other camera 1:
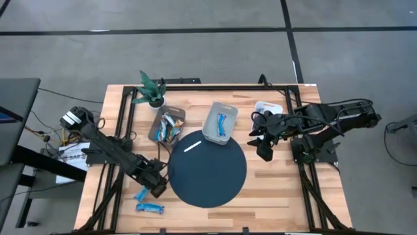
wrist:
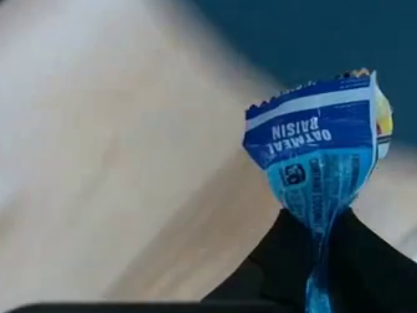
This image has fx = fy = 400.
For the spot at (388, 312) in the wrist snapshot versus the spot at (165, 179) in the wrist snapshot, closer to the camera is the spot at (388, 312) in the wrist snapshot.
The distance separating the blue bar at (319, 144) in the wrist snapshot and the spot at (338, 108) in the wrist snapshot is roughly 0.8 centimetres.
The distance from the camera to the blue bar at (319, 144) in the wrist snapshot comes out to 8.1 centimetres.
